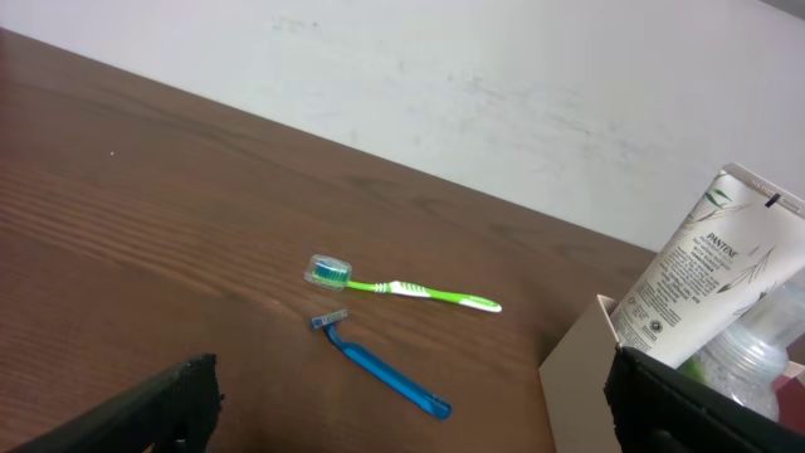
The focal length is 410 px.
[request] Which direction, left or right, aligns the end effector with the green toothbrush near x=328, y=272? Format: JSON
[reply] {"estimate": "left"}
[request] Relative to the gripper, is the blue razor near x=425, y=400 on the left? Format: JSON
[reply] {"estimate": false}
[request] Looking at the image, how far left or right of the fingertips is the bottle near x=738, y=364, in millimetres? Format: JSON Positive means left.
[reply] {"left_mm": -202}
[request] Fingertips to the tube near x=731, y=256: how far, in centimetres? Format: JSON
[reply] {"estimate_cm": 23.0}
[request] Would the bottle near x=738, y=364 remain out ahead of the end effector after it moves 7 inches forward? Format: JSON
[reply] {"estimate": false}
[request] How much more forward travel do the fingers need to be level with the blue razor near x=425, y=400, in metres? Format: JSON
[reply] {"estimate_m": 0.129}
